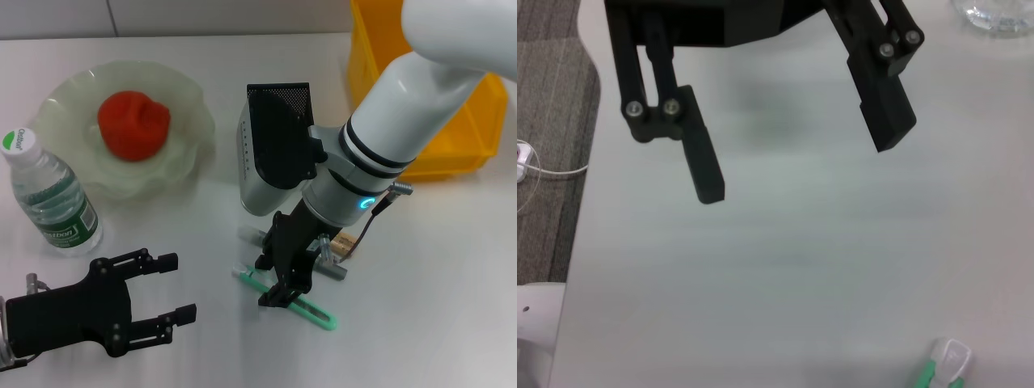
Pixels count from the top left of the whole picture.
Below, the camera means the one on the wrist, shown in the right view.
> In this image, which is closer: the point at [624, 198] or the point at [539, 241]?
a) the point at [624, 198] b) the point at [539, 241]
a
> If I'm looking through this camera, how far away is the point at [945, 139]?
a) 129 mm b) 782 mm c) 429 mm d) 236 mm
d
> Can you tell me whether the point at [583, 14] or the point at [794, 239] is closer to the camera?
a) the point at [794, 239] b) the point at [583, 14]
a
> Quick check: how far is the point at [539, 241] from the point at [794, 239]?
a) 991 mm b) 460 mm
a
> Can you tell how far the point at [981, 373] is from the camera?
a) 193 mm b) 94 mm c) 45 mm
a
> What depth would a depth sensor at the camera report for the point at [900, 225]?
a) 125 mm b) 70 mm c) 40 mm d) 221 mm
d
